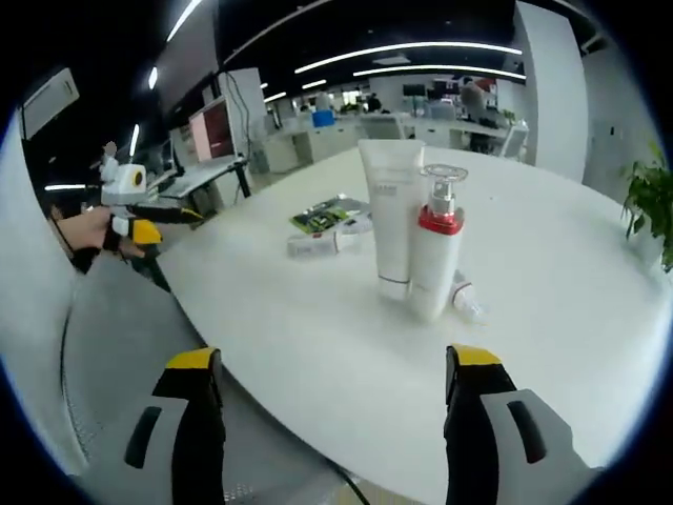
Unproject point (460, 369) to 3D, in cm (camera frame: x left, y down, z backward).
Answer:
(-5.2, 4.8, -7.1)

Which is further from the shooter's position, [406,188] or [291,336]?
[291,336]

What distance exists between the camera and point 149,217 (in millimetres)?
276

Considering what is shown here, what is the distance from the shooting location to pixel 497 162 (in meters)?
0.694

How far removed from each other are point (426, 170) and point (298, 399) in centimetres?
24.2

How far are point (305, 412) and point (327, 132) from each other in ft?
9.951

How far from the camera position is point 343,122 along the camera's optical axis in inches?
113.76

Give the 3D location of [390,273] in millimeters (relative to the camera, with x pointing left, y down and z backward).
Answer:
(-65, 22, -243)

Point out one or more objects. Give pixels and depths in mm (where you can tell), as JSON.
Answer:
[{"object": "white tube", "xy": [391, 216], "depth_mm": 203}, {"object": "small bottle", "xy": [322, 243], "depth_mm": 363}, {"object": "white pump bottle", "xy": [433, 258], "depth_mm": 181}, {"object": "small clear vial", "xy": [468, 303]}, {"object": "white table", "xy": [547, 347]}, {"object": "green packet", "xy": [329, 216], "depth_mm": 474}]

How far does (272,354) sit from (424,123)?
265.4 centimetres

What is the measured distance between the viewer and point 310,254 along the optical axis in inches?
15.01

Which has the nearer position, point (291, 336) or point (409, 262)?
point (409, 262)

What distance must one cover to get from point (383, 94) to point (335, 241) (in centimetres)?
592.9

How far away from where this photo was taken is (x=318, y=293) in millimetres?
305

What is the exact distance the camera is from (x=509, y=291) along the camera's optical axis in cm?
23.2

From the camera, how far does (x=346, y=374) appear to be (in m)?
0.203

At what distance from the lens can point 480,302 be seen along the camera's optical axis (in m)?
0.234

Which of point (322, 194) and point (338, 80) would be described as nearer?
point (322, 194)
